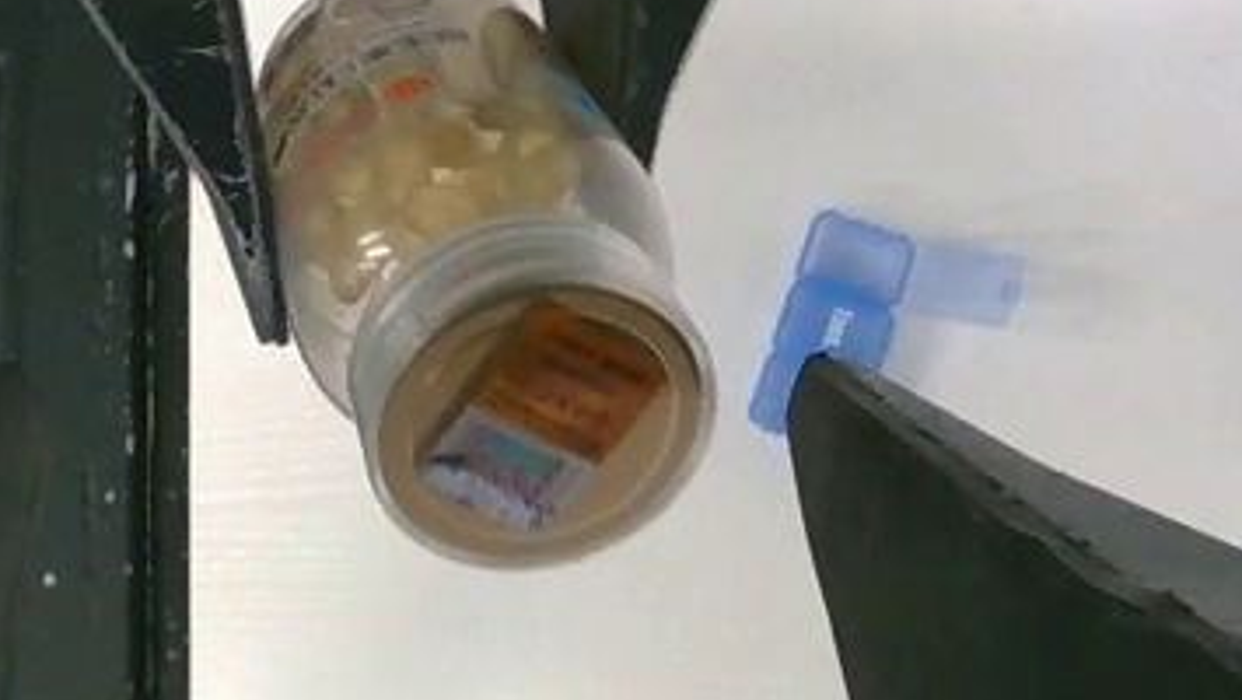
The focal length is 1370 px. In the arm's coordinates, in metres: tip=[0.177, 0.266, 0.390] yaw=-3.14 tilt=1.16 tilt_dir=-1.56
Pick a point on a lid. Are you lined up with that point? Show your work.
Lid: pixel (537, 418)
Spot straight below the gripper: (418, 387)
Gap right in the picture ≈ 0.013 m
Gap up in the picture ≈ -0.004 m
Picture right, in the arm's axes = (cos(yaw), sin(yaw)) = (cos(-3.14), sin(-3.14)) = (-1.000, -0.002)
Picture up, in the arm's axes = (-sin(yaw), cos(yaw)) = (0.002, -1.000)
Move = gap right · picture right + gap up · picture up = 0.013 · (-1.000, -0.002) + (-0.004) · (0.002, -1.000) = (-0.013, 0.004) m
Target = tip + move = (0.177, 0.266) + (-0.013, 0.004) = (0.164, 0.270) m
Length of the move = √((-0.013)² + 0.004²) = 0.014 m
Lined up (within 0.02 m)? 0.014 < 0.02, so yes
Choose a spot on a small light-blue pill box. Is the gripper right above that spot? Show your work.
Small light-blue pill box: pixel (855, 302)
Spot straight below the gripper: (418, 387)
Gap right in the picture ≈ 0.145 m
Gap up in the picture ≈ 0.085 m
Picture right, in the arm's axes = (cos(yaw), sin(yaw)) = (cos(-3.14), sin(-3.14)) = (-1.000, -0.002)
Picture up, in the arm's axes = (-sin(yaw), cos(yaw)) = (0.002, -1.000)
Move = gap right · picture right + gap up · picture up = 0.145 · (-1.000, -0.002) + 0.085 · (0.002, -1.000) = (-0.145, -0.085) m
Target = tip + move = (0.177, 0.266) + (-0.145, -0.085) = (0.032, 0.181) m
Length of the move = √((-0.145)² + (-0.085)²) = 0.168 m
Lined up (within 0.02 m)? 0.168 ≥ 0.02, so no
